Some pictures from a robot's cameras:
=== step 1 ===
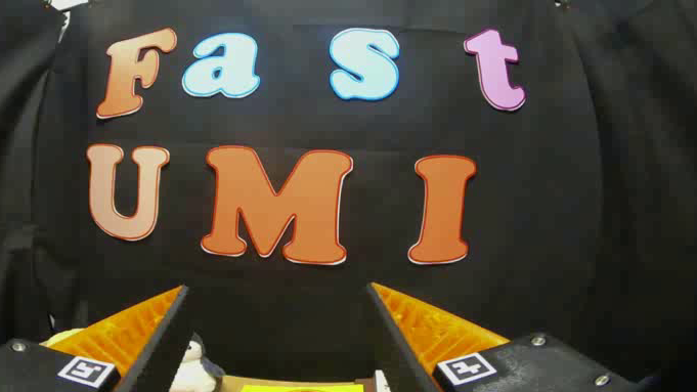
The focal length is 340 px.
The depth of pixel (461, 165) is 30.5 in.
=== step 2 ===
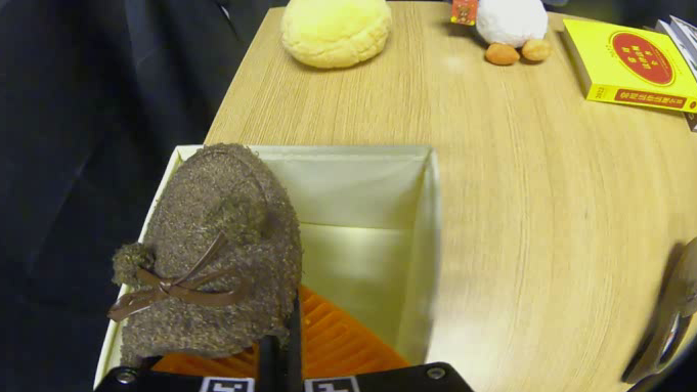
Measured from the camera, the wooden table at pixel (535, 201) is 13.8 in away.
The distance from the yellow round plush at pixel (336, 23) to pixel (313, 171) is 11.4 in.
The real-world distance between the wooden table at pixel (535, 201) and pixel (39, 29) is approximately 33.6 in.
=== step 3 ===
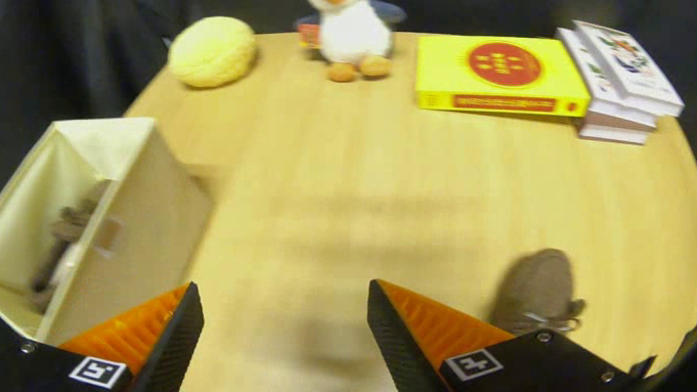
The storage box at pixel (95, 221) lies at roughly 8.3 in from the camera.
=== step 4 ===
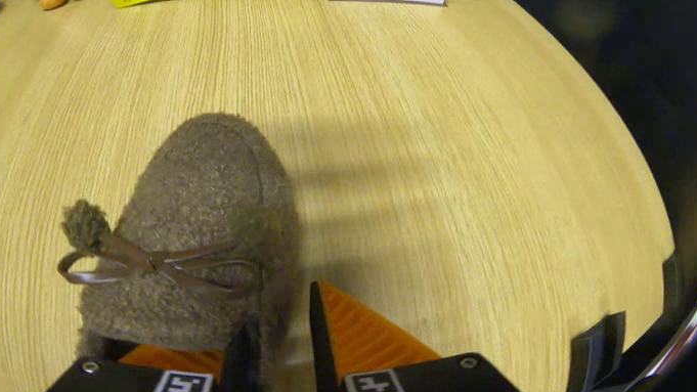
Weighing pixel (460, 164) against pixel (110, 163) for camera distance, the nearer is pixel (110, 163).
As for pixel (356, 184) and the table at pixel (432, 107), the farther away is the table at pixel (432, 107).
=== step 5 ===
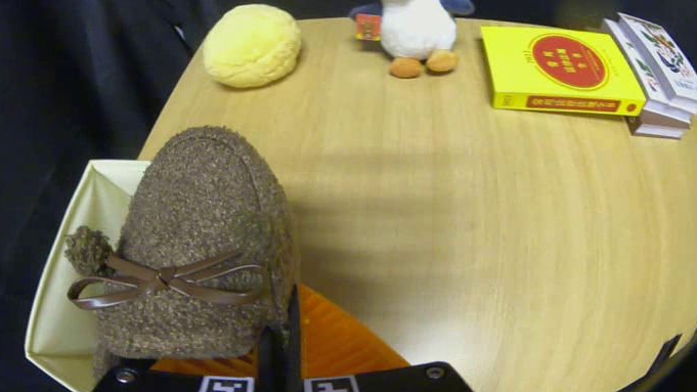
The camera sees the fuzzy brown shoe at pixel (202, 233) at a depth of 4.6 in.
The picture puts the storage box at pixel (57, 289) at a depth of 8.9 in.
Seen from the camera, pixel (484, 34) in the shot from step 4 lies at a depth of 12.9 in.
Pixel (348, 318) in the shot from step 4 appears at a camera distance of 4.9 in.
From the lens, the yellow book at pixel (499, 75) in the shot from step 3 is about 16.9 in away.
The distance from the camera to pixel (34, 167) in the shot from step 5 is 19.0 in.
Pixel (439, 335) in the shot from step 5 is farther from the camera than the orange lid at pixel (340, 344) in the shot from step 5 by 9.3 in.
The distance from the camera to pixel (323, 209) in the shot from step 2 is 11.0 in.
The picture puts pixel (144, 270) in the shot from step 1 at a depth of 29.7 in.
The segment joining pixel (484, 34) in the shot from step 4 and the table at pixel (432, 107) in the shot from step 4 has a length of 7.0 in.
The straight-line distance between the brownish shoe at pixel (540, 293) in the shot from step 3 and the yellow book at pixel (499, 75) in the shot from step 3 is 13.4 in.
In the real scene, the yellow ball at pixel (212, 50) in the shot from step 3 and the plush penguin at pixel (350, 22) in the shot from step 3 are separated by 9.6 in, point to point.
